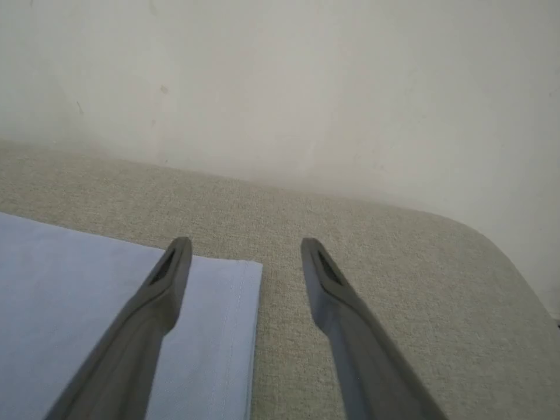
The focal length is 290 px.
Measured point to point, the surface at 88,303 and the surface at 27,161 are 0.20m apart.
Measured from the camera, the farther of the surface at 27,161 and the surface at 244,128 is the surface at 244,128.
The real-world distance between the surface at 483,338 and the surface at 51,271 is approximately 0.32m.
